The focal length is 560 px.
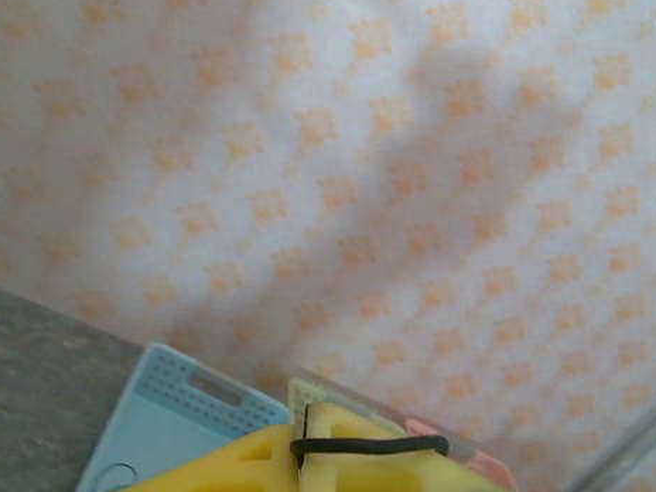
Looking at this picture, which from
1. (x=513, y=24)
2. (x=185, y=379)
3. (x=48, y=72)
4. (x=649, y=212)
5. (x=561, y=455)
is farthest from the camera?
(x=561, y=455)

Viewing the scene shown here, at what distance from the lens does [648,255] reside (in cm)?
83.7

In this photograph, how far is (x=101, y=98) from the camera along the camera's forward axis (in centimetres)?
63.8

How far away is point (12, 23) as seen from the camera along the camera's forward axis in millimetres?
588

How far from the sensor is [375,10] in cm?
63.4

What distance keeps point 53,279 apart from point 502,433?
2.511 feet

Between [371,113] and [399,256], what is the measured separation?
0.21 metres

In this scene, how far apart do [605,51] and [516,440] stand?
64.7cm

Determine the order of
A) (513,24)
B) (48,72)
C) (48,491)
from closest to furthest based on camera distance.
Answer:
(48,491), (48,72), (513,24)

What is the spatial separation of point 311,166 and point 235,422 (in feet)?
1.15

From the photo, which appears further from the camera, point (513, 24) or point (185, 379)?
point (185, 379)

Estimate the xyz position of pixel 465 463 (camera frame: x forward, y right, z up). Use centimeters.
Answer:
(92.3, 22.3, -35.2)

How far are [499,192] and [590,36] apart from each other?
0.22m

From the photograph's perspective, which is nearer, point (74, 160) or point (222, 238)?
point (74, 160)

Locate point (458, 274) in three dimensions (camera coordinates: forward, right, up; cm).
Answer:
(81.5, 18.7, -4.1)

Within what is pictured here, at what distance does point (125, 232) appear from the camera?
0.72 m

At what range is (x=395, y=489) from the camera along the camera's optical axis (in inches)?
2.72

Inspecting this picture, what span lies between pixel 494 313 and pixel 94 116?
62.4 cm

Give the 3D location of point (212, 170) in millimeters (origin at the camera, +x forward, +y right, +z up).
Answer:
(697, -147, 96)

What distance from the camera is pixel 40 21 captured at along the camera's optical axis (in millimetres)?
591

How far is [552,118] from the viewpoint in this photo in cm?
72.2

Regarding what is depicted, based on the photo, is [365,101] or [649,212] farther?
[649,212]

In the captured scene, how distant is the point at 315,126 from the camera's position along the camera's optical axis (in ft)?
2.26
